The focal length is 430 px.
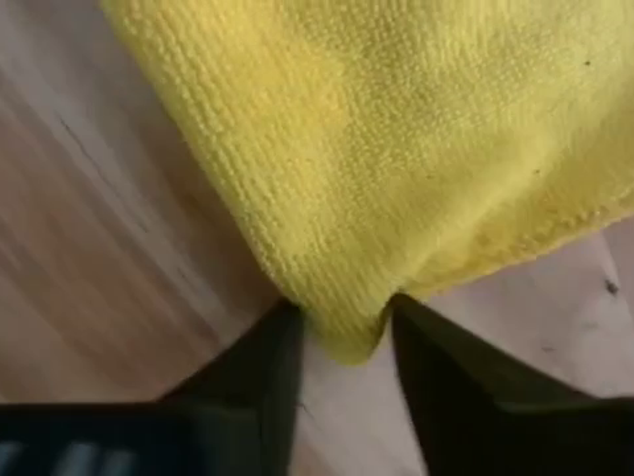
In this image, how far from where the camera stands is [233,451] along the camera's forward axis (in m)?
0.043

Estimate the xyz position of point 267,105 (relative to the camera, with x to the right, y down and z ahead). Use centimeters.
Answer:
(-1.0, -2.6, 8.4)

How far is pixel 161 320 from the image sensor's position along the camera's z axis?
0.316ft

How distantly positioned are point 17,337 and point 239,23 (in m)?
0.080

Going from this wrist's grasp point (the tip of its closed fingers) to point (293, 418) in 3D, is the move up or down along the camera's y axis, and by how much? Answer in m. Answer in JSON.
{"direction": "down", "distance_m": 0.019}

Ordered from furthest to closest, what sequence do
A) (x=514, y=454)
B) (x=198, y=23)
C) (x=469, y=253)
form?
(x=469, y=253) → (x=198, y=23) → (x=514, y=454)

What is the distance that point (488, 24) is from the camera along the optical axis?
0.292ft

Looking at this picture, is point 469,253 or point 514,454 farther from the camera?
point 469,253

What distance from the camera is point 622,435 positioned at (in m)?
0.038

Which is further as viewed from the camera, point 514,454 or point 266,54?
point 266,54

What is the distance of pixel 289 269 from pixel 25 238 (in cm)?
5.4

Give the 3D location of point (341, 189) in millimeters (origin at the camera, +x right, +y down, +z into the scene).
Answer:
(5, -10, 93)

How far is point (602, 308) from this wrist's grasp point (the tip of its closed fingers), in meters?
0.077

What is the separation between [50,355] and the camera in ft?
0.305

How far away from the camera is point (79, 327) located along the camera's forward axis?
92mm

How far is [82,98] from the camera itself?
3.09 inches

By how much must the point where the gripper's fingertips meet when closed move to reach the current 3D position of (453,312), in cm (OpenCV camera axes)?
(2.8, 0.1, 0.5)

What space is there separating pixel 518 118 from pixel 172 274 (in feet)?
0.277

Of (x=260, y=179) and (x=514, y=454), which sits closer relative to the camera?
(x=514, y=454)

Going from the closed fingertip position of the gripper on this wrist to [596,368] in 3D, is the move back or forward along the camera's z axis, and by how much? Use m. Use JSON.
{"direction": "forward", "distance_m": 0.024}

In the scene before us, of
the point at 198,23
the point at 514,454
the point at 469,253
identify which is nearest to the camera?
the point at 514,454

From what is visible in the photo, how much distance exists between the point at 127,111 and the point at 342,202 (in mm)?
47

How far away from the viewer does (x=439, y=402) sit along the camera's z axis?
76 millimetres

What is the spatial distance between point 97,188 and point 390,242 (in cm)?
6.3

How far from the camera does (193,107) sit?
80 millimetres

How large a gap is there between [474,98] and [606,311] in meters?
0.080

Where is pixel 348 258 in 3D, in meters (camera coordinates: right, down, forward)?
(0.007, 0.005, 0.096)
